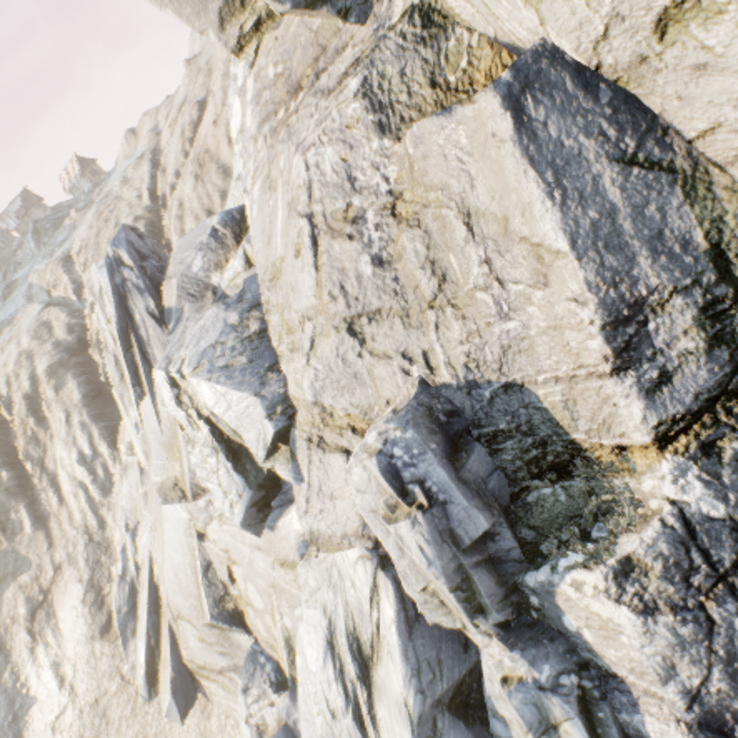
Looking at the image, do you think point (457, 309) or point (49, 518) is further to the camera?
point (49, 518)

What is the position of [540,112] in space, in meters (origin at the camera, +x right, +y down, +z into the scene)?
(2.25, -3.34, 6.81)

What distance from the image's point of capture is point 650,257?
6.57 metres

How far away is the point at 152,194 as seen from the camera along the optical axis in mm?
37949

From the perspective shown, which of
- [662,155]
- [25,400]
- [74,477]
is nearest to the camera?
[662,155]

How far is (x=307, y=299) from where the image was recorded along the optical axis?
1120 centimetres

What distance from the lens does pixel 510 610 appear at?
8701mm

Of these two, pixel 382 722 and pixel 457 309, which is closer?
pixel 457 309

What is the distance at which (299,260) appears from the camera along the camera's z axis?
1134 centimetres

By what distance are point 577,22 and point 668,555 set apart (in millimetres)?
6848

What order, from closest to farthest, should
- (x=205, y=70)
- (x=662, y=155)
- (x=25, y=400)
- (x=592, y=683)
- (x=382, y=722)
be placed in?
(x=662, y=155), (x=592, y=683), (x=382, y=722), (x=25, y=400), (x=205, y=70)

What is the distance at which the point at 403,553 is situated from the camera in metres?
9.08

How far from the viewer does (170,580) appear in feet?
63.4

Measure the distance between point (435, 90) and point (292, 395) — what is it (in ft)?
22.9

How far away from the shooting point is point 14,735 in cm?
2399

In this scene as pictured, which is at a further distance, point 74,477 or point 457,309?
point 74,477

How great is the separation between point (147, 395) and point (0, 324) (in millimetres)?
32977

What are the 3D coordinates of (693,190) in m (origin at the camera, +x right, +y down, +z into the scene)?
(4.06, -2.22, 6.36)

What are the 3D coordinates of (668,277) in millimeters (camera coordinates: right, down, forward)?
(3848, -1172, 6537)

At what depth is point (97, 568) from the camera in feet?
84.9

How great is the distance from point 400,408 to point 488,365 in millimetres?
1637

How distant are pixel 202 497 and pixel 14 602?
17.8m

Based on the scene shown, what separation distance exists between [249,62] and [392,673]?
45.1 ft
